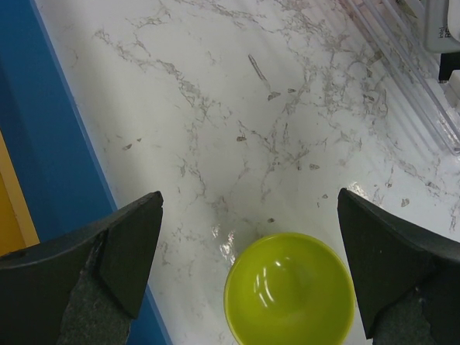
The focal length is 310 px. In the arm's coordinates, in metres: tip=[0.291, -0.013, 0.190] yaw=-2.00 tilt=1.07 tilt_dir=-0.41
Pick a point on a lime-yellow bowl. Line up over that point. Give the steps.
Lime-yellow bowl: pixel (288, 290)
Going straight down, the gripper lands at: (259, 209)
Error right in the image ≈ 0.028 m
Error up in the image ≈ -0.080 m
Image right, in the arm's axes = (cos(yaw), sin(yaw)) = (cos(-2.00), sin(-2.00)) = (-0.416, -0.909)
Image up, in the arm's axes = (-sin(yaw), cos(yaw)) = (0.909, -0.416)
Move = error right · image right + error up · image up = 0.028 · (-0.416, -0.909) + (-0.080) · (0.909, -0.416) = (-0.084, 0.008) m
New position = tip + move = (0.291, -0.013) + (-0.084, 0.008) = (0.207, -0.005) m
Length of the move = √((-0.084)² + 0.008²) = 0.084 m
Lined up to begin with (within 0.02 m)? 0.084 ≥ 0.02, so no
